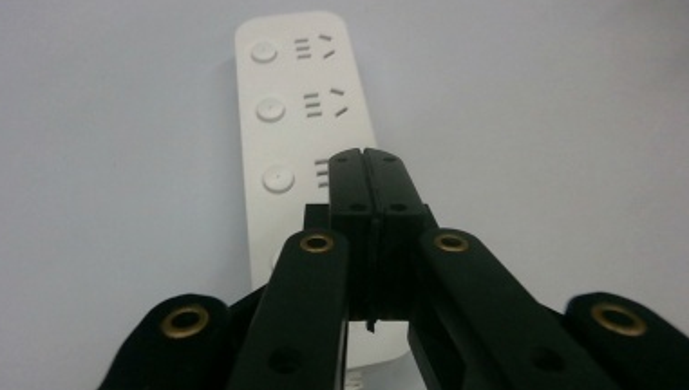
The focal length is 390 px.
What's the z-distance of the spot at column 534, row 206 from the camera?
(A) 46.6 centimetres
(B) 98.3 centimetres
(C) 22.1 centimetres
C

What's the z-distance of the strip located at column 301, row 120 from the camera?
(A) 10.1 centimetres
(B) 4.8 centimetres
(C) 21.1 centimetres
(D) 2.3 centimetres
C

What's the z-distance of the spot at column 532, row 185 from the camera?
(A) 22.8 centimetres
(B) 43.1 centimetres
A

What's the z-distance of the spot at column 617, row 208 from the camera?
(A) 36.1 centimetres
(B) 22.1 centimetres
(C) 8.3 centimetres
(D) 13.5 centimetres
B

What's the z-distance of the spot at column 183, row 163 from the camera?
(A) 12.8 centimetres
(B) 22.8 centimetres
B

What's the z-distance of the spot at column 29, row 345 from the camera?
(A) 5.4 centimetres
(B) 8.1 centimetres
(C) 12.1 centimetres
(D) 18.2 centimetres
D

